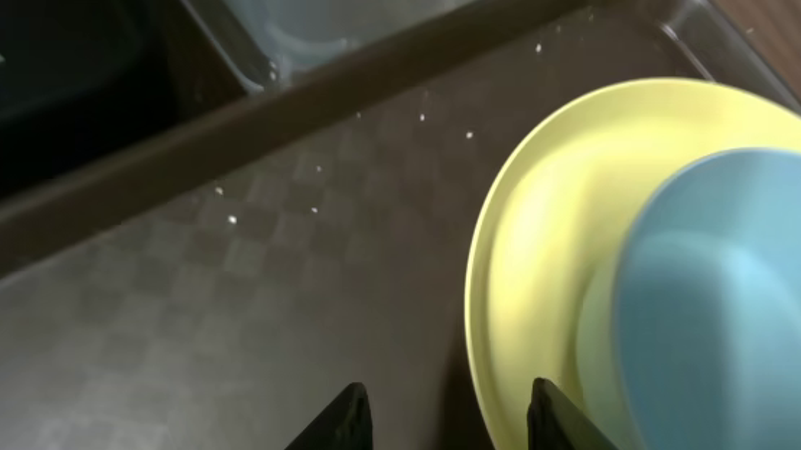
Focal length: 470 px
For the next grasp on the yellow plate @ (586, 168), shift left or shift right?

right

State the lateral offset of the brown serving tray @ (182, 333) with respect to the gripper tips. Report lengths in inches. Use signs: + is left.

3

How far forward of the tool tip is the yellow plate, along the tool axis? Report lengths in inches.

4

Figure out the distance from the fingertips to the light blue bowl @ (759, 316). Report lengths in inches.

5

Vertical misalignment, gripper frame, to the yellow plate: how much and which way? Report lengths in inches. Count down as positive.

-1

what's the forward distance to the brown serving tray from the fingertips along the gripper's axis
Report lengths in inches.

2

